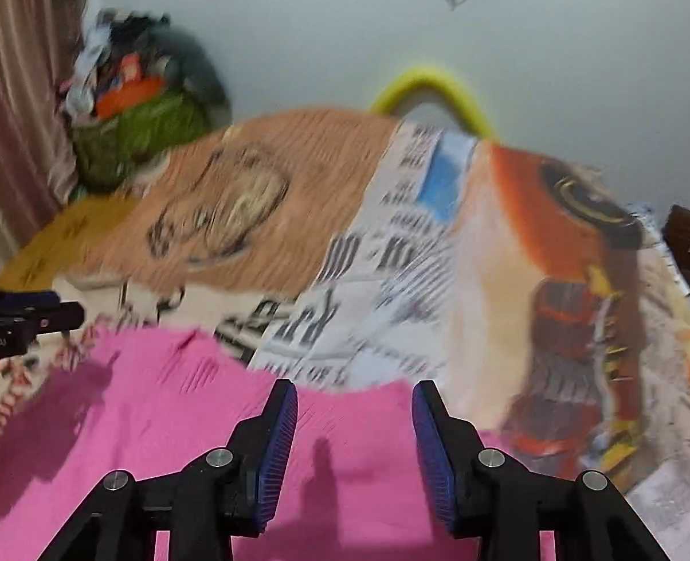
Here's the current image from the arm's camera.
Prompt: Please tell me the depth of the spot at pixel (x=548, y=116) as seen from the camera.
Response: Approx. 95.6 cm.

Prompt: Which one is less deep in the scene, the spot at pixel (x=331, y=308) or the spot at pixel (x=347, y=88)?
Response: The spot at pixel (x=331, y=308).

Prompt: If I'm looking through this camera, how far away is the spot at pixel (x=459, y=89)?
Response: Approx. 103.6 cm.

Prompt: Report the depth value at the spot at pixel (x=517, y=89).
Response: Approx. 94.6 cm.

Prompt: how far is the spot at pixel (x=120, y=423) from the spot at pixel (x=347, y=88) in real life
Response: Approx. 130.1 cm.

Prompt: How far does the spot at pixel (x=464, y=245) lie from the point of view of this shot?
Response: Approx. 31.4 cm.

